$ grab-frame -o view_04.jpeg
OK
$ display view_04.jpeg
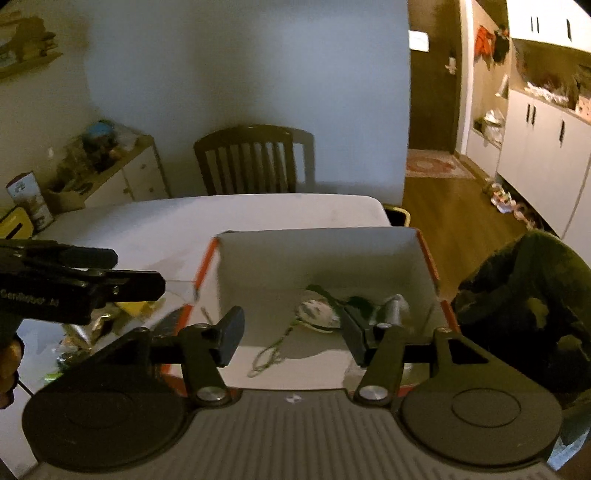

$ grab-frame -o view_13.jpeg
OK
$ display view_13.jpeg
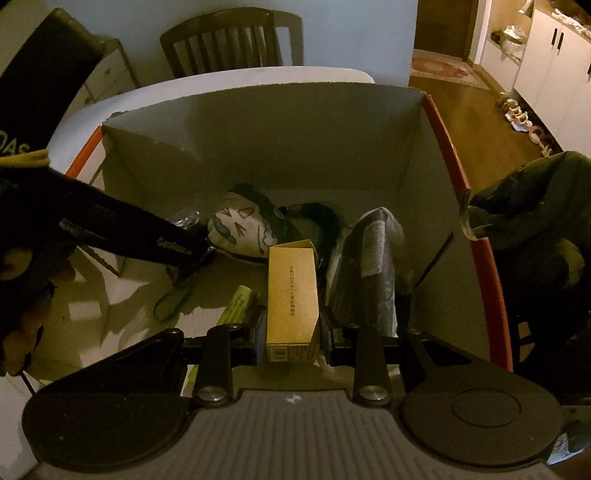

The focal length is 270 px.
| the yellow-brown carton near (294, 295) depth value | 6 in |
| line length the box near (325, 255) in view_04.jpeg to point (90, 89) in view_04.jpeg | 61 in |
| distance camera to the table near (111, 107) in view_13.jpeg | 17 in |
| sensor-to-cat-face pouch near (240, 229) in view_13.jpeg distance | 7 in |
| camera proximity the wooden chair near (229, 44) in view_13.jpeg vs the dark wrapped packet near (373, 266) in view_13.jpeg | the dark wrapped packet |
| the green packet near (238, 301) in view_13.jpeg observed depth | 7 in |
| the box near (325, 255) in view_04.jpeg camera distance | 14 in |
